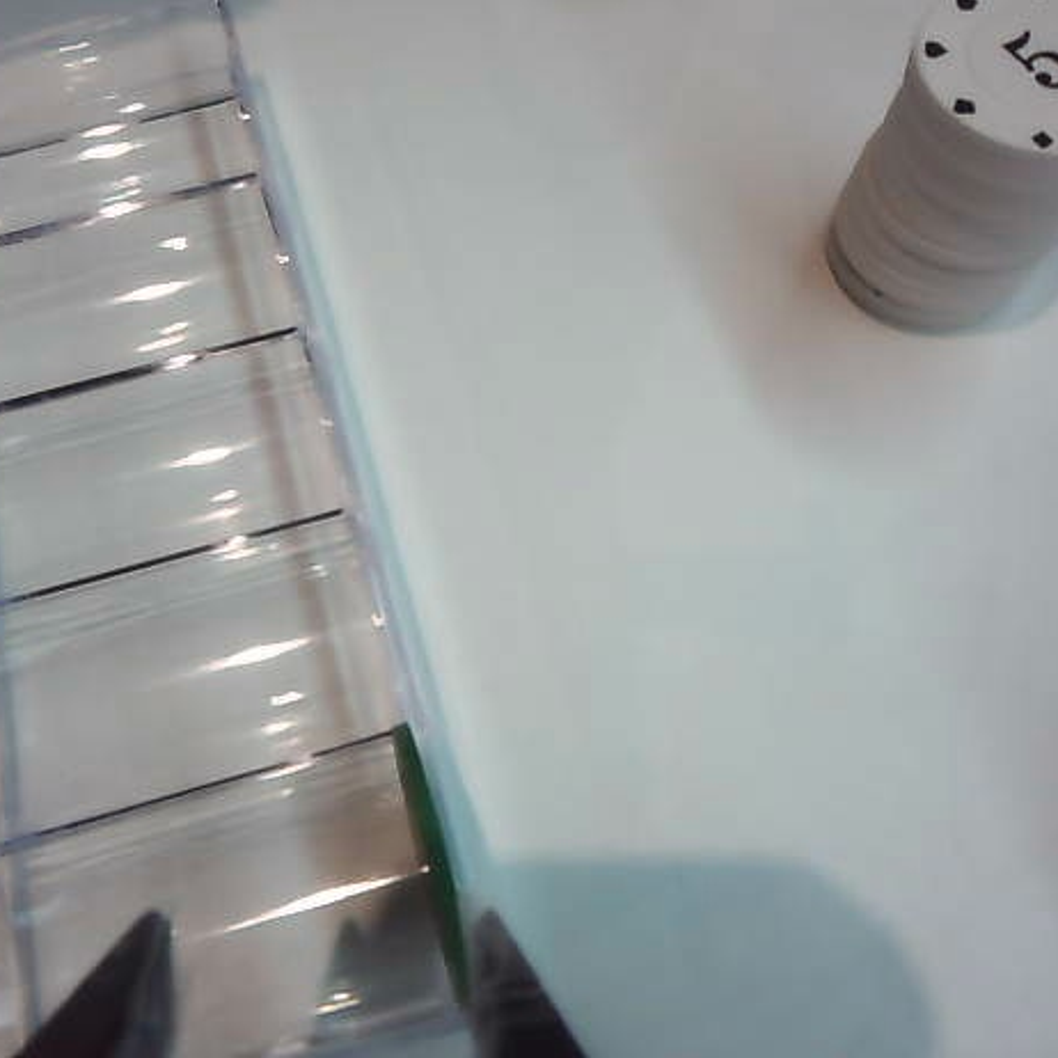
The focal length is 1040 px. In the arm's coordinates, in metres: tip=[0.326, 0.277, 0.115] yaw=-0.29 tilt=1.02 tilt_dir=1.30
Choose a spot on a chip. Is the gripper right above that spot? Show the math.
Chip: at (431, 859)
Going straight down, the gripper lands at: (376, 962)
Gap right in the image: about 0.009 m
Gap up in the image: about 0.013 m
Image right, in the arm's axes = (cos(yaw), sin(yaw)) = (cos(-0.29), sin(-0.29)) = (0.958, -0.286)
Image up, in the arm's axes = (-sin(yaw), cos(yaw)) = (0.286, 0.958)
Move = gap right * image right + gap up * image up = 0.009 * (0.958, -0.286) + 0.013 * (0.286, 0.958) = (0.012, 0.010) m
New position = tip + move = (0.326, 0.277) + (0.012, 0.010) = (0.338, 0.287) m
Length of the move = sqrt(0.012^2 + 0.010^2) = 0.016 m
Lined up (within 0.02 m)? 0.016 < 0.02, so yes
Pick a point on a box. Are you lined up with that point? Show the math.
Box: at (113, 431)
Going straight down, the gripper lands at: (376, 962)
Gap right in the image: about -0.057 m
Gap up in the image: about 0.097 m
Image right, in the arm's axes = (cos(yaw), sin(yaw)) = (cos(-0.29), sin(-0.29)) = (0.958, -0.286)
Image up, in the arm's axes = (-sin(yaw), cos(yaw)) = (0.286, 0.958)
Move = gap right * image right + gap up * image up = -0.057 * (0.958, -0.286) + 0.097 * (0.286, 0.958) = (-0.027, 0.109) m
New position = tip + move = (0.326, 0.277) + (-0.027, 0.109) = (0.299, 0.386) m
Length of the move = sqrt((-0.027)^2 + 0.109^2) = 0.112 m
Lined up (within 0.02 m)? 0.112 >= 0.02, so no
